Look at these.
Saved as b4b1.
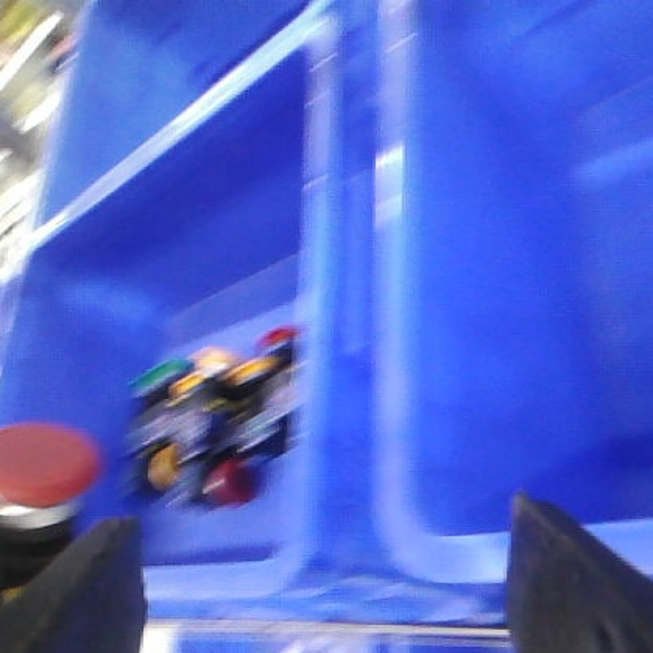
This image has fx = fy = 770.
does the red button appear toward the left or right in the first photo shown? left
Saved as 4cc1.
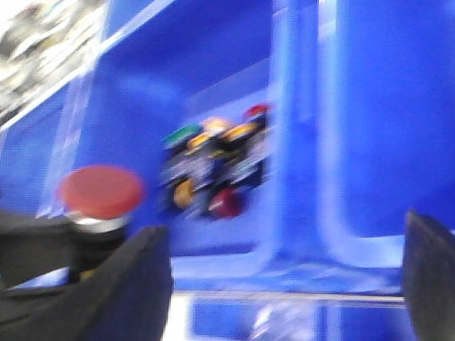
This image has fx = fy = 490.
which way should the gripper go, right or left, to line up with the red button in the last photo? left
